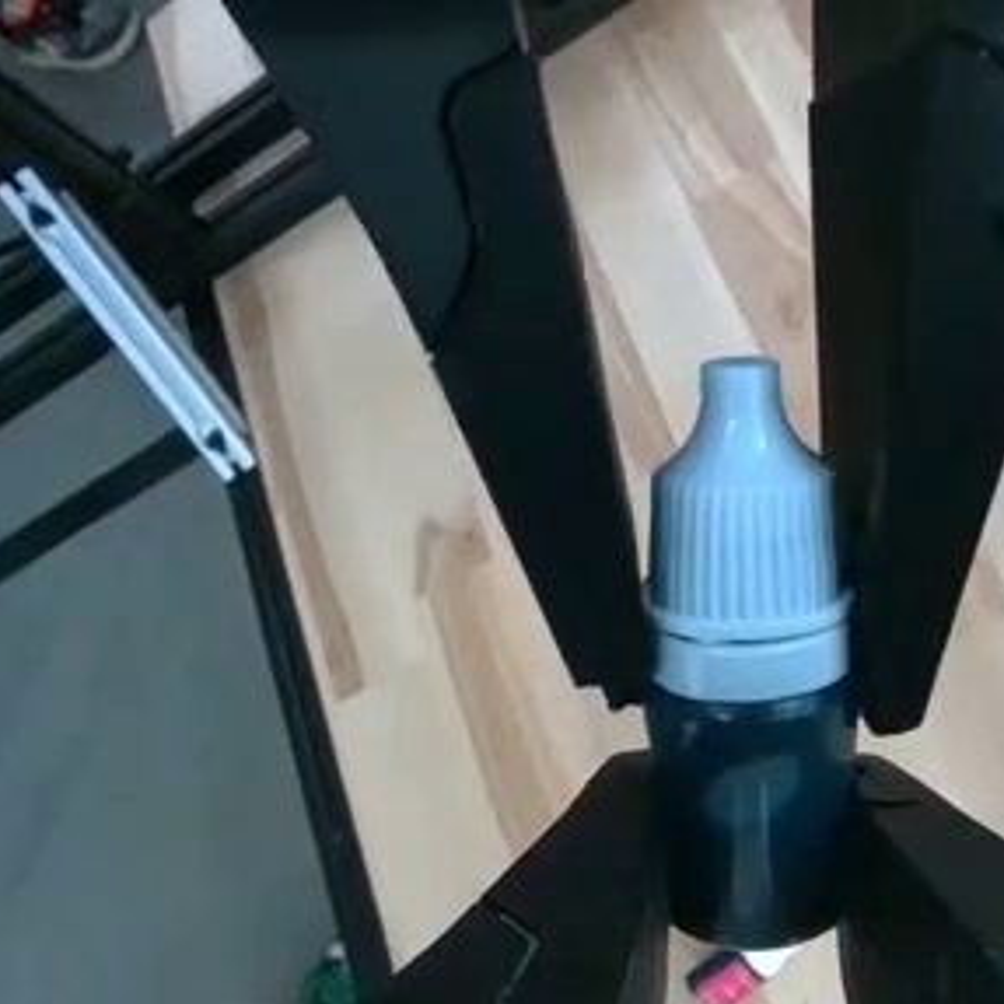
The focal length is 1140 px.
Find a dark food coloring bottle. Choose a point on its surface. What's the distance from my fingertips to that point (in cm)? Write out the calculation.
Where the fingertips would meet: pixel (771, 815), depth ≈ 10.9 cm
Dark food coloring bottle: pixel (750, 711), depth ≈ 8.7 cm
Ahead = object depth - fingertip depth = 8.7 - 10.9 = -2.2 cm
Right of the fingertips ≈ -0.4 cm
Down from the fingertips ≈ -1.2 cm
Total distance = √(ahead² + right² + down²) = √((-2.2)² + (-0.4)² + (-1.2)²) = 2.5 cm
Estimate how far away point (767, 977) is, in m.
0.393
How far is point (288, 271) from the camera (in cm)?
55.4
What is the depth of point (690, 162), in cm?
48.0
